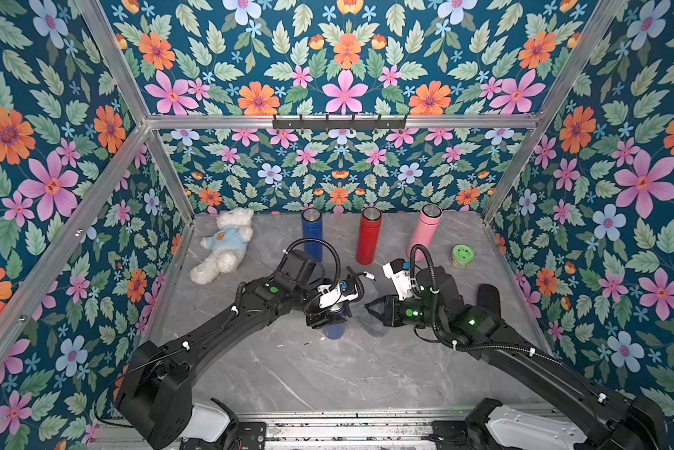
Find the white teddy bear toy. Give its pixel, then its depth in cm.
(224, 247), 103.3 cm
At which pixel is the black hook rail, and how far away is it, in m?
(327, 124), 0.935 m
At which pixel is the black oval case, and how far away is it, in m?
(488, 296), 0.988 m
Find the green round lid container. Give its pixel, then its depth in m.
(462, 255), 1.044 m
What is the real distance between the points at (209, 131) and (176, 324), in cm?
61.1
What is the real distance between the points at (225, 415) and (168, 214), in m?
0.773
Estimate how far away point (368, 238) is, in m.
0.995
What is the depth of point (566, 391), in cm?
44.6
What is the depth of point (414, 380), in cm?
84.3
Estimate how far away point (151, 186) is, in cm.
102.8
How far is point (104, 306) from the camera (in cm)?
81.1
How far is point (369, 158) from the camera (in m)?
1.076
